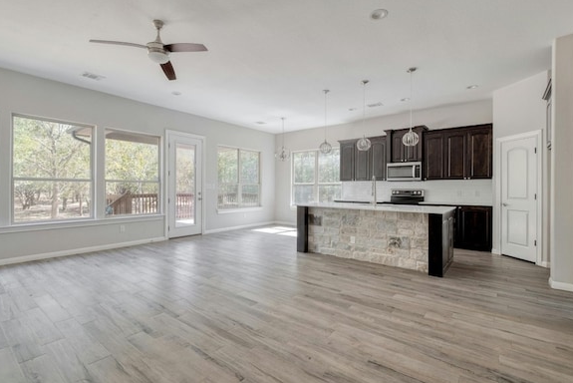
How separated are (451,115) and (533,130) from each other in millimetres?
1710

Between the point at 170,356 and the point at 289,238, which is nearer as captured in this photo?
the point at 170,356

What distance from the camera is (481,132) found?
554 centimetres

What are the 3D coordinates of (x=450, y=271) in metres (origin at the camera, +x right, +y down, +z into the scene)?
(2.39, 1.17, 4.15)

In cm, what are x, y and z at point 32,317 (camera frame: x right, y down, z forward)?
(-242, 120, 253)

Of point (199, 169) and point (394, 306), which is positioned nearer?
point (394, 306)

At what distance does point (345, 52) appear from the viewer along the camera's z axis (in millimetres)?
3726

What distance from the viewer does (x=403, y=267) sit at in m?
4.29

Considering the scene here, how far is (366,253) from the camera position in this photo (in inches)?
183

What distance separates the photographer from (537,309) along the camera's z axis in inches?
115

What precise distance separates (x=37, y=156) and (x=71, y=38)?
2480mm

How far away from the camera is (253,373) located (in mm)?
1848

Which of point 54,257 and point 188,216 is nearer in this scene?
point 54,257

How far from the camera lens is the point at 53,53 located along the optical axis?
366cm

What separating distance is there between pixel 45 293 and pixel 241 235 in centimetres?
421

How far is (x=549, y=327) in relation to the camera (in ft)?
8.36

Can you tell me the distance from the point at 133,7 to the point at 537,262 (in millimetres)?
6517

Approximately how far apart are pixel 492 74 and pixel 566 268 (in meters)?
2.99

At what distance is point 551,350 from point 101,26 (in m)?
5.19

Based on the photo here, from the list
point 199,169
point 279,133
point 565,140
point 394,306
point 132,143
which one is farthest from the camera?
point 279,133

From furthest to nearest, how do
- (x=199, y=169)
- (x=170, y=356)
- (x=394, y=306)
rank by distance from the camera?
1. (x=199, y=169)
2. (x=394, y=306)
3. (x=170, y=356)

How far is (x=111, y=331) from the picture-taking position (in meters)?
2.32

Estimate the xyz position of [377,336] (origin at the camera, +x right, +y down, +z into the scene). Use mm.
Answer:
(746, 1203, 2336)
